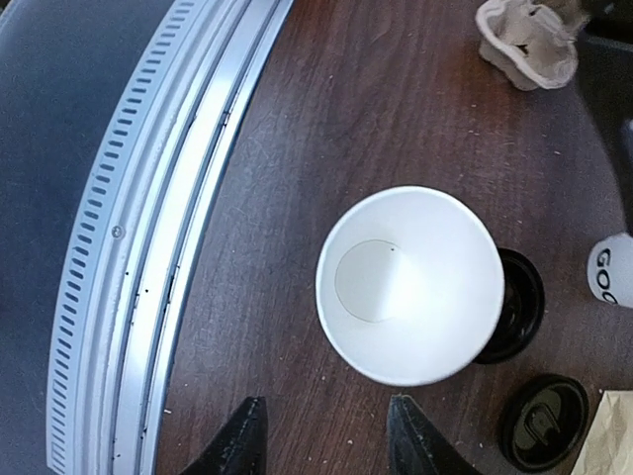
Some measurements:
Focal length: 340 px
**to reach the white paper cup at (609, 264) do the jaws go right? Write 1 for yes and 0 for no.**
1

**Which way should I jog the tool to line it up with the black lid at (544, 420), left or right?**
right

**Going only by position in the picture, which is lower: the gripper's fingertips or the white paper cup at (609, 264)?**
the gripper's fingertips

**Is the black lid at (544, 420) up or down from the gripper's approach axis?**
down

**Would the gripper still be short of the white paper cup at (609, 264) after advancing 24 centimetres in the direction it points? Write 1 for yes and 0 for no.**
0

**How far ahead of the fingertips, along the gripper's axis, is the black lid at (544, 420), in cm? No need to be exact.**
approximately 7 centimetres

